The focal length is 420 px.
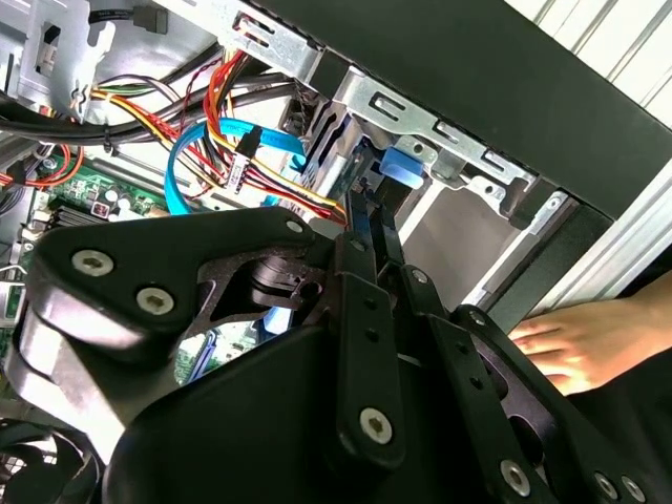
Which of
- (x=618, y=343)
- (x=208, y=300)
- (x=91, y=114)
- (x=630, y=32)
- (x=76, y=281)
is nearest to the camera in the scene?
(x=76, y=281)

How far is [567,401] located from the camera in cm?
10.0

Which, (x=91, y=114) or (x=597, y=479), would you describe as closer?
(x=597, y=479)

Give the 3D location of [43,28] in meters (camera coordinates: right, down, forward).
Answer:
(-0.146, -0.111, 0.205)

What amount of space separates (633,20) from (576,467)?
1.115 feet

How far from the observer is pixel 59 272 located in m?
0.066

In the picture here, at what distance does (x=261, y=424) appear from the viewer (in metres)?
0.065

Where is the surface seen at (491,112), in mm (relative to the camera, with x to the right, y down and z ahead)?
(52, -45, 137)

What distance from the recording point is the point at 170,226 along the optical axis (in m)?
0.088

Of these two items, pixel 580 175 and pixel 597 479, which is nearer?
pixel 597 479

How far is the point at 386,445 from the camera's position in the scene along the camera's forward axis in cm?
6.3

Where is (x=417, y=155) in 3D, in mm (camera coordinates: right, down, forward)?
(31, -35, 157)

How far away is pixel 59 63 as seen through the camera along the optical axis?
0.214 metres

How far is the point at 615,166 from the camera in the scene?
151 mm

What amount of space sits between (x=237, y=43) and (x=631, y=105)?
132 mm

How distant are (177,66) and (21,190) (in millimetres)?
138

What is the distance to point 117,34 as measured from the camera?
10.16 inches

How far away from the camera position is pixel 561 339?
409 mm

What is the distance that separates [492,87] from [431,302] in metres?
0.073

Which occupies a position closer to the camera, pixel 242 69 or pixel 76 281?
pixel 76 281

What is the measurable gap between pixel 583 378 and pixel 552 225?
31.8 centimetres

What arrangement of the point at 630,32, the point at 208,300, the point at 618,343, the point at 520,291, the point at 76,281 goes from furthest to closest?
1. the point at 618,343
2. the point at 630,32
3. the point at 520,291
4. the point at 208,300
5. the point at 76,281

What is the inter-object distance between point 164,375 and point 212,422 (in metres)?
0.016
